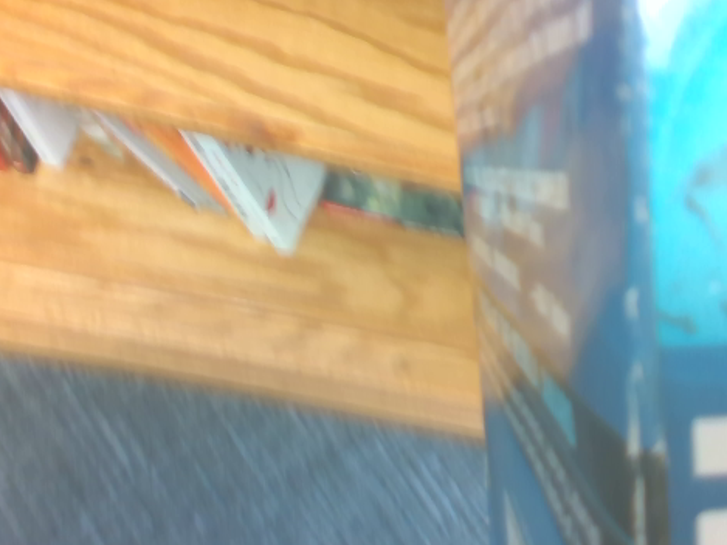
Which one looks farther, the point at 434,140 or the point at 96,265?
the point at 96,265

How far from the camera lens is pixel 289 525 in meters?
1.049

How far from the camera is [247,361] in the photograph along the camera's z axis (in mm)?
984

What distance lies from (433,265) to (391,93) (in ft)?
1.313

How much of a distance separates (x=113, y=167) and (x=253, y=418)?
12.61 inches

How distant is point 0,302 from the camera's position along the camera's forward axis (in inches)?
37.01

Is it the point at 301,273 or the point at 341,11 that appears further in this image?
the point at 301,273

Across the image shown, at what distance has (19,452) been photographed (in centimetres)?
100.0

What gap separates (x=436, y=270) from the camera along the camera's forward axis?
3.476ft

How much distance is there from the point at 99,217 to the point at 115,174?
51 millimetres

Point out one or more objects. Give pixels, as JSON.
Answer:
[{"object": "book", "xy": [572, 267]}]

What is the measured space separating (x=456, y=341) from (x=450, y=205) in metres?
0.152

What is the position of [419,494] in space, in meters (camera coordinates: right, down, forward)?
(0.064, 0.255, 1.093)

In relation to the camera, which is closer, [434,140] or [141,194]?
[434,140]

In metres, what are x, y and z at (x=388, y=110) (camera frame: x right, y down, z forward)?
(0.018, -0.118, 0.679)

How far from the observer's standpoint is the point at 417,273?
1053 millimetres

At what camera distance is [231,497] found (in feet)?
3.418

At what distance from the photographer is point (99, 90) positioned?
0.624 meters
